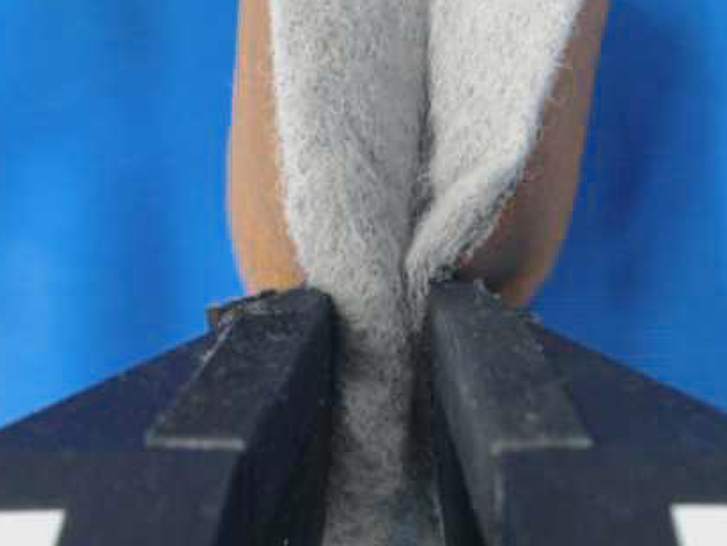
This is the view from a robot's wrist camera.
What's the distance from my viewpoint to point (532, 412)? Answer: about 9.2 cm
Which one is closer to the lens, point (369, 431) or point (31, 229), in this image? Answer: point (369, 431)
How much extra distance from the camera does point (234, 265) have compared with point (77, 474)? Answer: about 11.3 cm
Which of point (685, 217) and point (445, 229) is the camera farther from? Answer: point (685, 217)
